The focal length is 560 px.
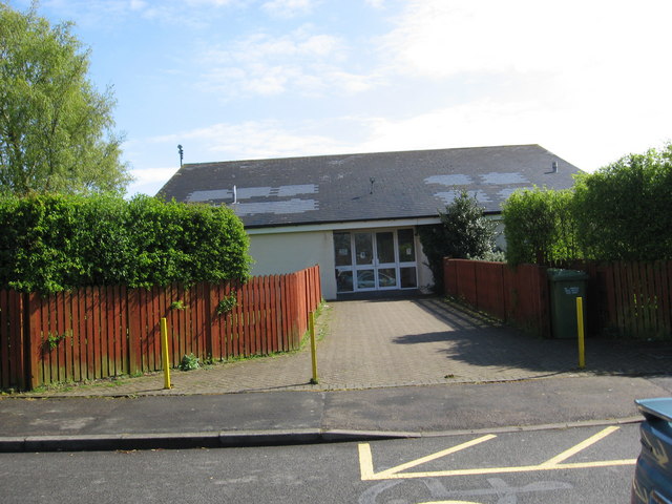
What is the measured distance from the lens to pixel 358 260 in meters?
22.0

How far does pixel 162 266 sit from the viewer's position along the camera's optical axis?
9.22 metres

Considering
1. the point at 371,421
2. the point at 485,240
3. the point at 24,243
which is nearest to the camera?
the point at 371,421

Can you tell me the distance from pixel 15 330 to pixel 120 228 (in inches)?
82.4

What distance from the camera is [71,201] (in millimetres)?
8594

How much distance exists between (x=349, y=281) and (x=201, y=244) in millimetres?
12738

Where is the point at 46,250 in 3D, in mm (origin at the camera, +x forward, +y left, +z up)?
(8289, 4281, 23)

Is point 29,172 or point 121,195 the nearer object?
point 121,195

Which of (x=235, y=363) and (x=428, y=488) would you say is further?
(x=235, y=363)

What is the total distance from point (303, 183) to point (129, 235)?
642 inches

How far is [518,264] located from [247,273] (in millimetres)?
5875

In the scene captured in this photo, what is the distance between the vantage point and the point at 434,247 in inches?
818

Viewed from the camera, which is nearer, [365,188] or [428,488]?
[428,488]

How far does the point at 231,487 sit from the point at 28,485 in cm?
184

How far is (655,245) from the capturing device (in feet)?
31.8

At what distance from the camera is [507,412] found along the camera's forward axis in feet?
21.1

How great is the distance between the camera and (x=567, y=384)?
7375mm

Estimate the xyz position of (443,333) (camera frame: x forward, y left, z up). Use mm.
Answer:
(11914, -2289, -1731)

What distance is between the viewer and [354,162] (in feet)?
89.2

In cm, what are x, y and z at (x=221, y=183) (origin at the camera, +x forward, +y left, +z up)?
(2523, 518, 310)

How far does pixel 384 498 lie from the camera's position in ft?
14.4

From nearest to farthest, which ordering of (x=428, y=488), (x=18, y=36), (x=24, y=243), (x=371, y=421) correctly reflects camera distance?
(x=428, y=488), (x=371, y=421), (x=24, y=243), (x=18, y=36)

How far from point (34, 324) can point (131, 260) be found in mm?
1666
